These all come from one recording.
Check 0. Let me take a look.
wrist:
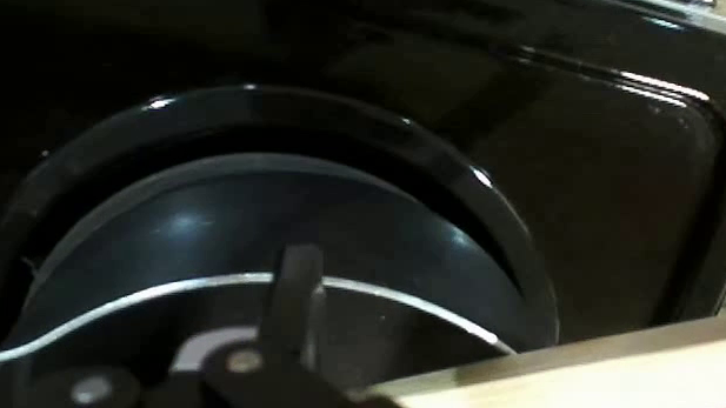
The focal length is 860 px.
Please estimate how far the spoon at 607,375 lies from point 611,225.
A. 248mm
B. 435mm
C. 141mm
C. 141mm
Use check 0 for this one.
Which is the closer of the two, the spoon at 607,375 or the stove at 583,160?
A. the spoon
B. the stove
A. the spoon
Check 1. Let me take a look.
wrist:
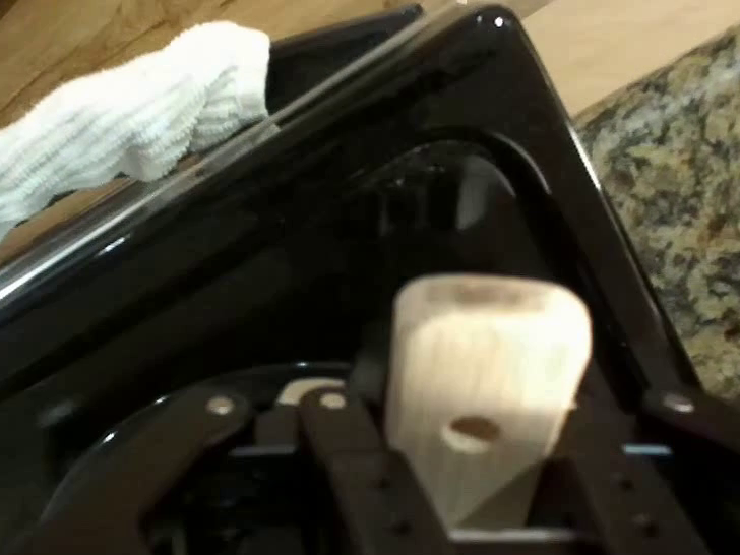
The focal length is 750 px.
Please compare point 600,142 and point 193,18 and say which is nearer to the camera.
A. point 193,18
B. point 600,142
B. point 600,142
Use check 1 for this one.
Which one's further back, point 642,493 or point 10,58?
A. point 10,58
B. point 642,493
A. point 10,58
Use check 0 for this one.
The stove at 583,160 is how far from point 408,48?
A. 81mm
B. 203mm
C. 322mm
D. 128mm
A. 81mm
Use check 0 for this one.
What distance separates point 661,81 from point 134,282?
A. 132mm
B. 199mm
B. 199mm
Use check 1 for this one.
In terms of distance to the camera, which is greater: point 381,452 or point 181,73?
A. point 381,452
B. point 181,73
B. point 181,73
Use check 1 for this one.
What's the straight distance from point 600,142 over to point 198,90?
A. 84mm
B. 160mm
B. 160mm
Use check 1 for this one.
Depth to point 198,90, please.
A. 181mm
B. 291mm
B. 291mm
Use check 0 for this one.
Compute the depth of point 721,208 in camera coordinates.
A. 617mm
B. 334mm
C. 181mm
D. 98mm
B. 334mm
